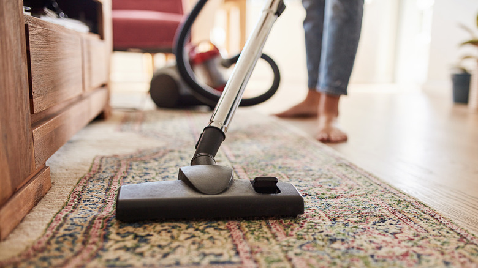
How far off is the wooden drawer @ (53, 63) from whoever took this picture? Answer in a sentence.
Measured from the camera, the wooden drawer @ (53, 63) is 1.17 m away.
Test: the vacuum wheel @ (164, 91) width greater than 0.31 m?
no
What's the z-distance of the vacuum wheel @ (164, 91) from the camera? Answer in a sentence.
From the lens, the vacuum wheel @ (164, 91) is about 2.06 m away.
